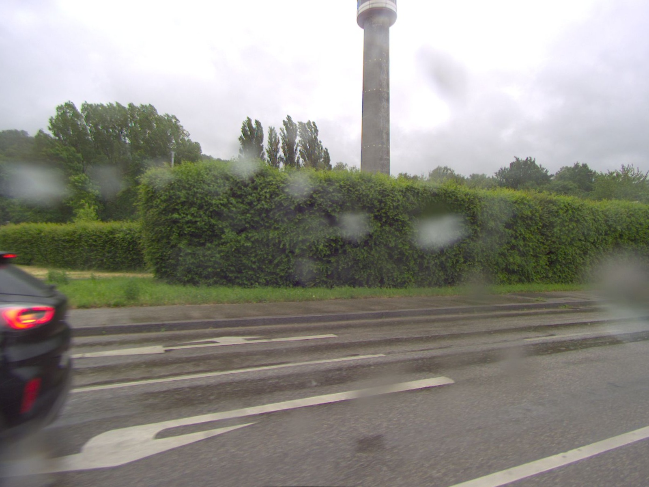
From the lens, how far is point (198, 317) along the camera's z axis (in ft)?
41.8

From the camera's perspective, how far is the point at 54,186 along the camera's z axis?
75.3 meters

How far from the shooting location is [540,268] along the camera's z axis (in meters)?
17.8

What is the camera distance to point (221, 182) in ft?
42.0

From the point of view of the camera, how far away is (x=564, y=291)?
15.3 metres

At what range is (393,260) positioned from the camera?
14460mm

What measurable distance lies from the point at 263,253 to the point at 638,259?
65.5ft

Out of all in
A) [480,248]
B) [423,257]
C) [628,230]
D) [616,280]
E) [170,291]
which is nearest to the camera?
[170,291]

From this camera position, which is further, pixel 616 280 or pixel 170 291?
pixel 616 280

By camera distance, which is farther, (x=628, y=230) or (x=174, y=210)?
(x=628, y=230)

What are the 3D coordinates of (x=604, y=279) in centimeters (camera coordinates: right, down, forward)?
(1311, 163, 1920)

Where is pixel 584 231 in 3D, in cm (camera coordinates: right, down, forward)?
(1196, -54, 1888)

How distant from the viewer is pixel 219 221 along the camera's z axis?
12490mm

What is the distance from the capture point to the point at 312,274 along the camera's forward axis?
13.4 meters

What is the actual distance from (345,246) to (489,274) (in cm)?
659

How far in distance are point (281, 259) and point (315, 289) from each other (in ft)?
5.90

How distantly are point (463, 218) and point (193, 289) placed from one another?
10353 millimetres

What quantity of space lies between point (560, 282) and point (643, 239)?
831 centimetres

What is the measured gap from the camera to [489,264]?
1627cm

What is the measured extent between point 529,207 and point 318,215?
31.3 ft

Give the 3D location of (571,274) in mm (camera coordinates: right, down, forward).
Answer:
(11248, 1356, 18623)

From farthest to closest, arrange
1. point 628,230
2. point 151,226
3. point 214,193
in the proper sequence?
point 628,230 > point 151,226 > point 214,193

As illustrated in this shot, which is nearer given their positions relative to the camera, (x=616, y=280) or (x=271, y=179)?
(x=271, y=179)
